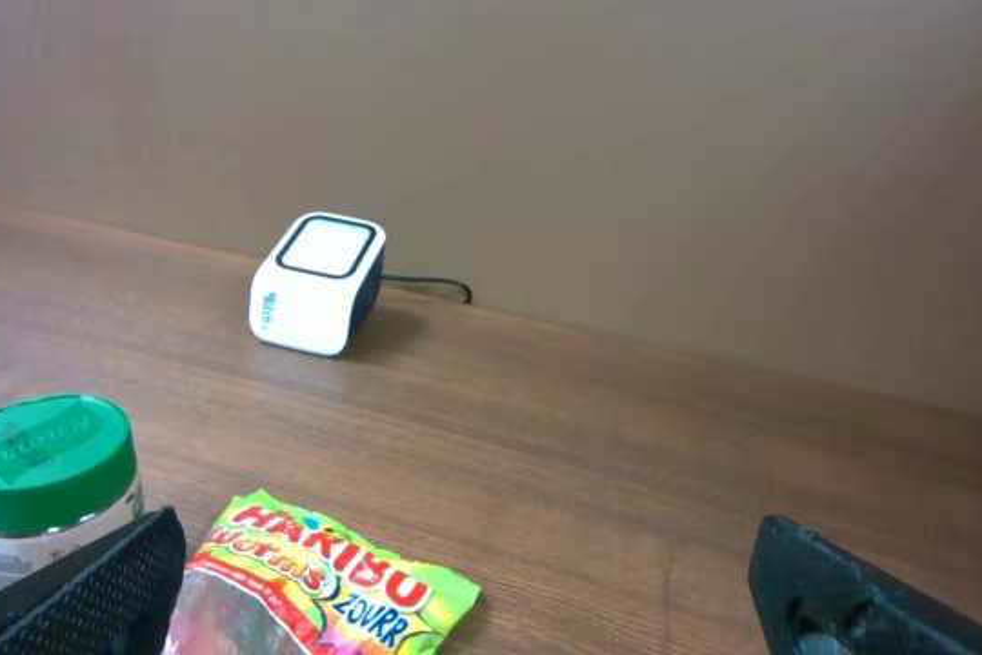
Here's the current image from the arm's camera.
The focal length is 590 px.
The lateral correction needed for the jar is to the left.
